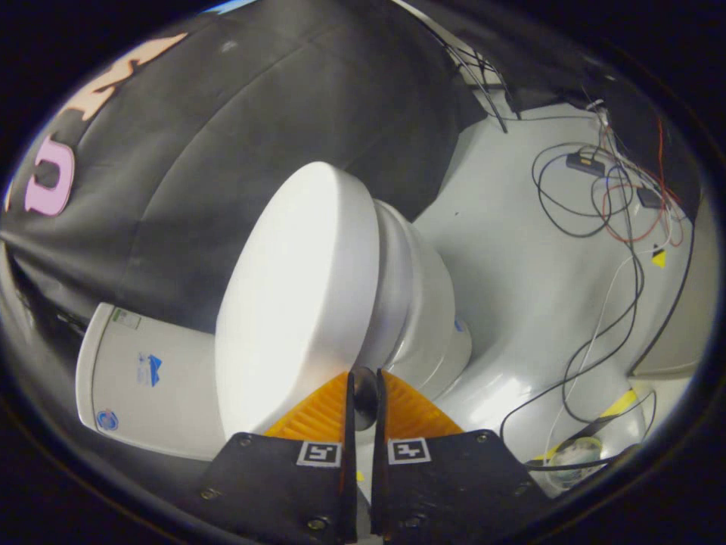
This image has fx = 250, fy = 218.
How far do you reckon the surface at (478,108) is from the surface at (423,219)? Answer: Around 63.7 centimeters.
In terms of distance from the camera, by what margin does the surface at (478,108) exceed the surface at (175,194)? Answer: Depth difference is 21.6 centimeters.
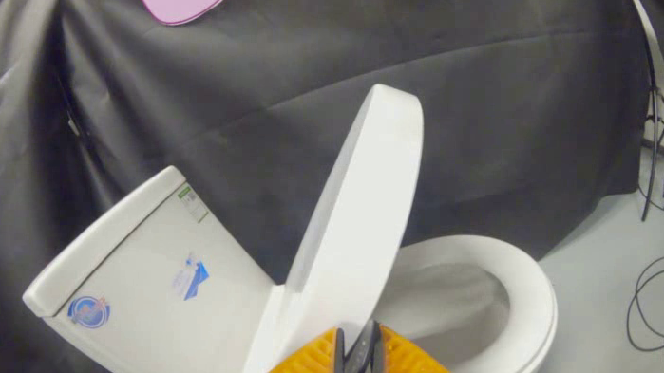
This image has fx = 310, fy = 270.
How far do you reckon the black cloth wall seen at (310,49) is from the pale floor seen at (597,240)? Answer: Around 103.7 centimeters.
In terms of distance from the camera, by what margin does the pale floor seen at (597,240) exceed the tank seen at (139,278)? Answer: Depth difference is 37.7 centimeters.
